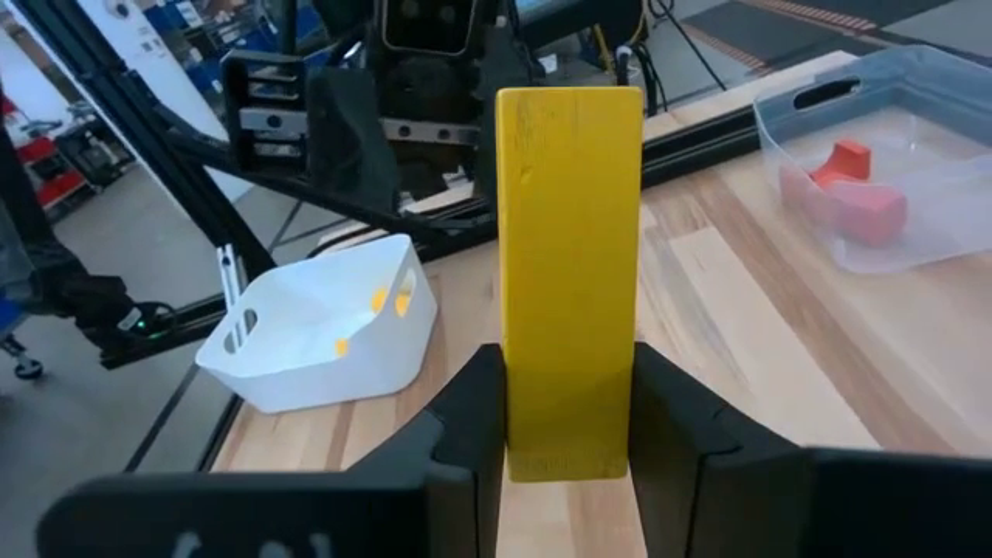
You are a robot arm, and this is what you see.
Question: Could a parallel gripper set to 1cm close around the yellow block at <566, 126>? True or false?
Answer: false

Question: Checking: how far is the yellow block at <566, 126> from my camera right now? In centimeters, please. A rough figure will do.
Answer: 9cm

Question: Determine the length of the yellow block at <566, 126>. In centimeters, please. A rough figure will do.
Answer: 7cm

